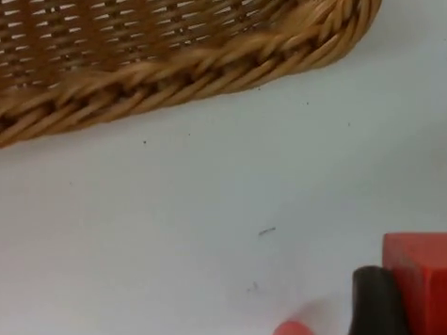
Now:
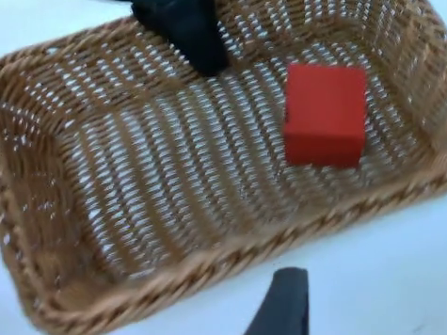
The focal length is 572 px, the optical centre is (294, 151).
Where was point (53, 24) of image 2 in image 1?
out of view
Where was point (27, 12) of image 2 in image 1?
out of view
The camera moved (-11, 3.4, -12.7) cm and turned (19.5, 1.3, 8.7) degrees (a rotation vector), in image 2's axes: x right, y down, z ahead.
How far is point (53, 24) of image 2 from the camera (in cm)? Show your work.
Match in image 1: out of view, so can't triangulate
Estimated depth ≈ 60.1 cm
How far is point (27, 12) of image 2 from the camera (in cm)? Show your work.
Match in image 1: out of view, so can't triangulate
Estimated depth ≈ 60.8 cm
